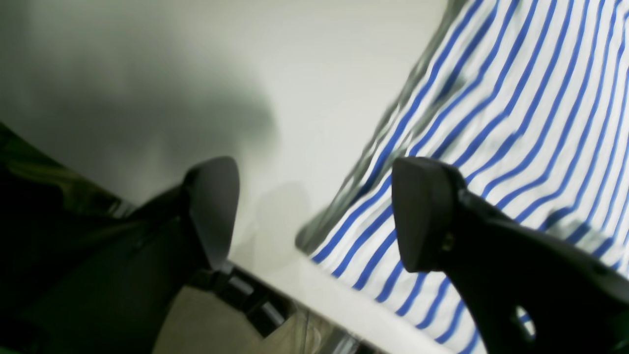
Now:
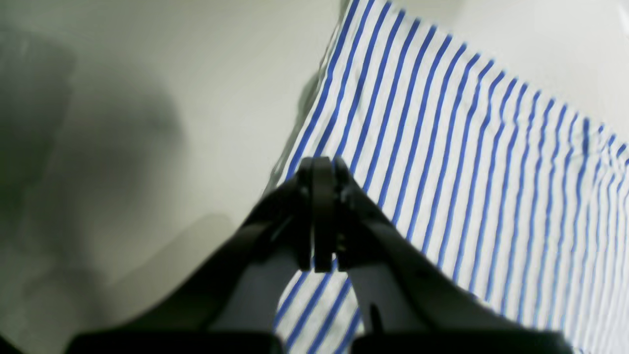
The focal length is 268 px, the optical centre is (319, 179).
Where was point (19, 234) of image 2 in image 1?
[158, 94]
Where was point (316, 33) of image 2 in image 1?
out of view
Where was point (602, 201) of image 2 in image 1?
out of view
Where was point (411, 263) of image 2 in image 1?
on the gripper
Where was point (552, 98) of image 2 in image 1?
out of view
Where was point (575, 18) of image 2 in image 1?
out of view
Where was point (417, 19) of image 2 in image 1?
out of view
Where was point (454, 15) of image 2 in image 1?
out of view
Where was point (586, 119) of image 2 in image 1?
out of view
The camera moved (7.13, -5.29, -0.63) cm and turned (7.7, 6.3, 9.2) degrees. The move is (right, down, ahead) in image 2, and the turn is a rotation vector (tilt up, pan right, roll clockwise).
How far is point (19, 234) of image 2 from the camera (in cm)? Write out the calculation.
Match in image 1: (158, 94)
Lens distortion: too large to triangulate
Depth by eye ≈ 18.1 cm
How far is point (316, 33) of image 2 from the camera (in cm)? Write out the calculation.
Match in image 1: out of view, so can't triangulate
Depth by eye ≈ 26.0 cm
